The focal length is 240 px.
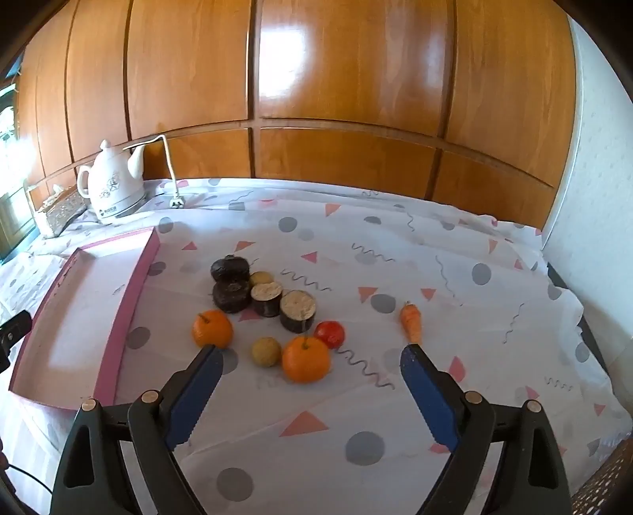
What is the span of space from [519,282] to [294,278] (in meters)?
0.322

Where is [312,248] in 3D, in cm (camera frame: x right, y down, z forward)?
(0.2, -4.0, 35.1)

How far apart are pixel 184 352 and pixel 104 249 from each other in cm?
28.6

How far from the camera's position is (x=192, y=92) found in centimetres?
37.2

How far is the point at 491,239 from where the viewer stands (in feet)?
1.170

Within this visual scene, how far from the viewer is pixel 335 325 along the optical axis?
8.65 inches

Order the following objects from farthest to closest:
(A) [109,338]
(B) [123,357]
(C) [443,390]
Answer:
1. (B) [123,357]
2. (A) [109,338]
3. (C) [443,390]

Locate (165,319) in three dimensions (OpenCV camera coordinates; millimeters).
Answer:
(-161, 47, 232)

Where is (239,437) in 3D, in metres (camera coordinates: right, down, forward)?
(-0.055, 0.123, 0.151)

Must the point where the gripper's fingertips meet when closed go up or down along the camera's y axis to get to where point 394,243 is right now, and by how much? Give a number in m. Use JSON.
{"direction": "up", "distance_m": 0.086}

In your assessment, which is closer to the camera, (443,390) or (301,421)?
(443,390)

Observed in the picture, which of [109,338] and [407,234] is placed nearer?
[109,338]

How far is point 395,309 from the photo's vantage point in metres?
0.268

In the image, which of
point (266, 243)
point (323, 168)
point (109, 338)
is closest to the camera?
point (109, 338)

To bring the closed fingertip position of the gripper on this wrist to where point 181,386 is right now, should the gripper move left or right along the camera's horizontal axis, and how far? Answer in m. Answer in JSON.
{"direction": "left", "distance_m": 0.048}

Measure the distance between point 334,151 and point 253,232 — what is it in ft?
0.778

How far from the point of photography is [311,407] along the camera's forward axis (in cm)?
17.7

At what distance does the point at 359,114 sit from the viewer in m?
0.383

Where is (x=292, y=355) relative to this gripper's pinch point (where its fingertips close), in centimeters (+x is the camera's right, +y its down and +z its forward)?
(-1.6, 2.6, 5.6)

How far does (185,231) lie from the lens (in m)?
0.368

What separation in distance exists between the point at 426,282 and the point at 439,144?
12.01 inches

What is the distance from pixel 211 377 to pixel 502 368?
0.942 ft

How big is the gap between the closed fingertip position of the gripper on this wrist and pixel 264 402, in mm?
91

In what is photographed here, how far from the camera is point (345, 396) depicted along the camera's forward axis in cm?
18.7

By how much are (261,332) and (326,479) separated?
0.151m

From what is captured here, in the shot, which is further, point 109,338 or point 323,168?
point 323,168

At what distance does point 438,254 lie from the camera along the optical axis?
0.313m
